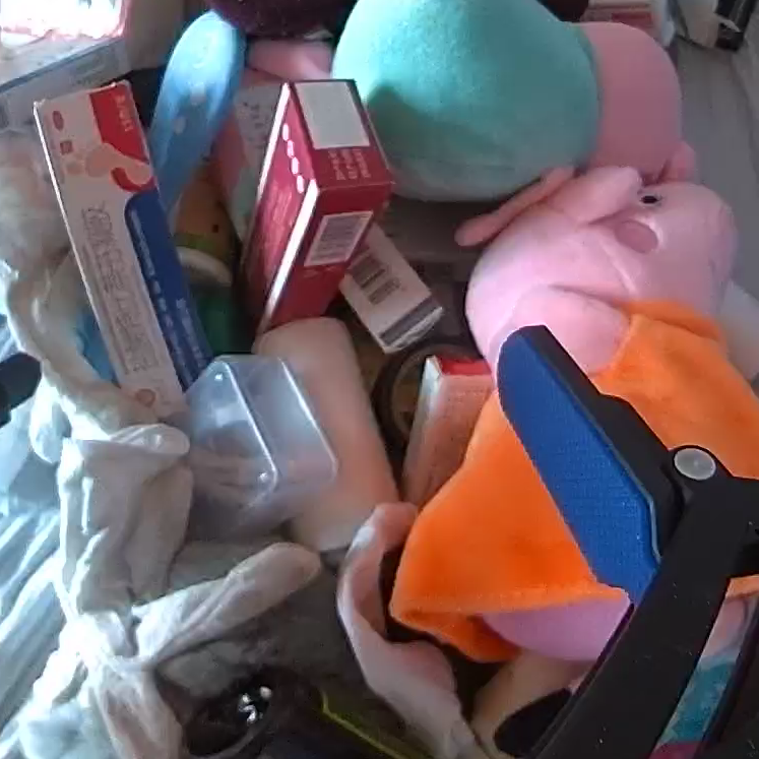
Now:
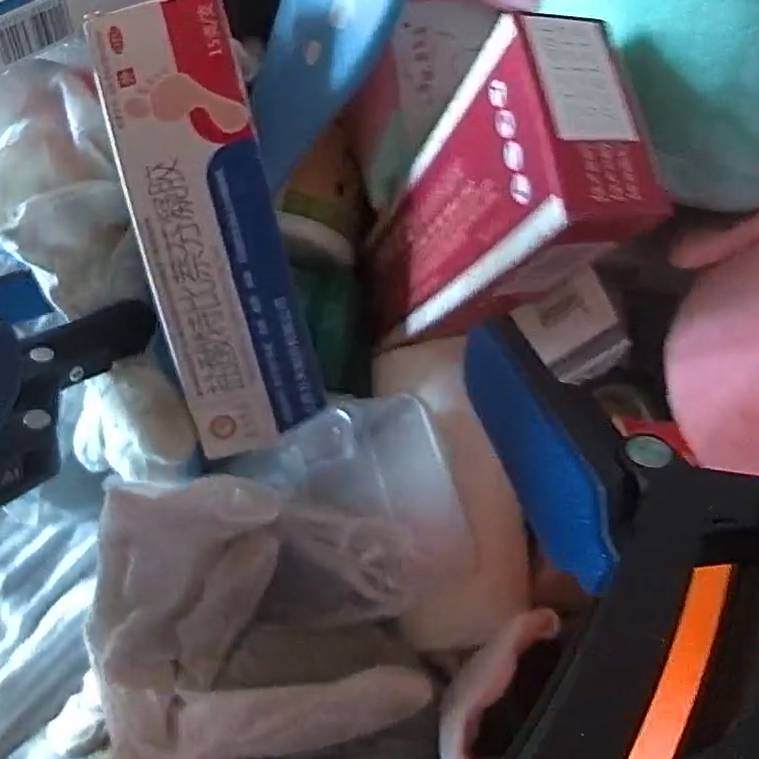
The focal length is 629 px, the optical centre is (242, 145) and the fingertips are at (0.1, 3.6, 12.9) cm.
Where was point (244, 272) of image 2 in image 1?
[153, 282]
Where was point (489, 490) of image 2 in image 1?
[347, 424]
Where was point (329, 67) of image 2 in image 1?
[192, 134]
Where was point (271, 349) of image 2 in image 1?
[176, 337]
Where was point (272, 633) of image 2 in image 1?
[198, 546]
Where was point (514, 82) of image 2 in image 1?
[291, 122]
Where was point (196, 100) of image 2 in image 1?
[115, 161]
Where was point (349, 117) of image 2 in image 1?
[213, 174]
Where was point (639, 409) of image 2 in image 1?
[460, 357]
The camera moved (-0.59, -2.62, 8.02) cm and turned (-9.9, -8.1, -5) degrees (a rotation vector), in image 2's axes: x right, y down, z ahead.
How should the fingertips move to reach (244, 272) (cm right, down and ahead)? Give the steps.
In image 1: (153, 282)
Lens distortion: small
Corrected for the turn = (153, 282) rotated by (9.9, 8.1, 5) degrees = (237, 166)
Parallax in y = 166 - 272 = -106 px
Pixels from centre = 166 - 145 = 21 px
Depth = (focal length × move down - pixels from centre × move ahead) / parallax = (629 × (-2.62) - 21 × 8.02) / (-106) = (-1647.98 - 168.42) / (-106) = -1816.4 / (-106) = 17.1 cm
Right of the camera = (x - centre x) × depth / focal length = (244 - 242) × 17.1 / 629 = 0.1 cm
Down from the camera = (y - centre y) × depth / focal length = (272 - 145) × 17.1 / 629 = 3.5 cm
From the fingertips = (right, down, depth) - fingertips = (0.1, 3.5, 17.1) - (0.1, 3.6, 12.9) = (0.0, -0.1, 4.2) cm
Would closing now pinch that exact spot? no
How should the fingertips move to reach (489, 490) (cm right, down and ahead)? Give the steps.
In image 1: (347, 424)
Lens distortion: too large to triangulate
Depth ≈ 14.2 cm
Right of the camera ≈ 6.7 cm
Down from the camera ≈ 9.3 cm
From the fingertips = (right, down, depth) - fingertips = (6.7, 9.3, 14.2) - (0.1, 3.6, 12.9) = (6.6, 5.7, 1.3) cm
Would closing now pinch that exact spot? no
